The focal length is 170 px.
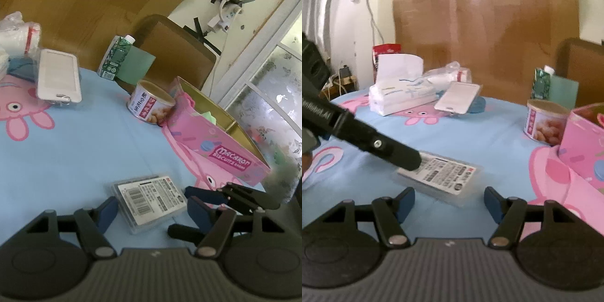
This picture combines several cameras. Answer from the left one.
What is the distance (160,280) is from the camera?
4.3 cm

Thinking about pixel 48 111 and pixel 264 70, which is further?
pixel 264 70

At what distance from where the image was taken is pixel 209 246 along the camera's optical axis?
0.06 metres

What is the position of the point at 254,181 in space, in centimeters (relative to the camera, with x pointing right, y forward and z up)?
(27.4, 39.7, -7.9)

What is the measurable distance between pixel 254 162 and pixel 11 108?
0.47 m

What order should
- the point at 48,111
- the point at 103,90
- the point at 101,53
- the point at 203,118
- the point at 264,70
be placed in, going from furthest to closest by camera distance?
the point at 264,70
the point at 101,53
the point at 103,90
the point at 203,118
the point at 48,111

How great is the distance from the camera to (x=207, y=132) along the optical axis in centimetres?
31.9

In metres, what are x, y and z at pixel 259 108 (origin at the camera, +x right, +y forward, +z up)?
(0.463, 0.622, 0.190)

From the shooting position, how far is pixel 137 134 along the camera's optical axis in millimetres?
273

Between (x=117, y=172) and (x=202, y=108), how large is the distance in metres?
0.51

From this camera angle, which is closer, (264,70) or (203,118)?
(203,118)

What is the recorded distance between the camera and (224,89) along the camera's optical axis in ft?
2.39

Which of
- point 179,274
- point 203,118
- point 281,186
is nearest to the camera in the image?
point 179,274

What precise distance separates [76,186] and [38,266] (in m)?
0.11

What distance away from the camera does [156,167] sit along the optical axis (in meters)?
0.24

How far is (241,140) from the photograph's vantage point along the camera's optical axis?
0.56 metres

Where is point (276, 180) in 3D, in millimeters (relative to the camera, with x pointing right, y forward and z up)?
(501, 550, -111)

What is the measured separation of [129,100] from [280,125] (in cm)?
60.2

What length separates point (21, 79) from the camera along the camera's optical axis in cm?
20.7

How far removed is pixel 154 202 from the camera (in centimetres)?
17.4

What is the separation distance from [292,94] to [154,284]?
783mm

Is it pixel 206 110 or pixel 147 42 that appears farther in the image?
pixel 206 110

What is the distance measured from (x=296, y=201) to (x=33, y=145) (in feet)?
1.05
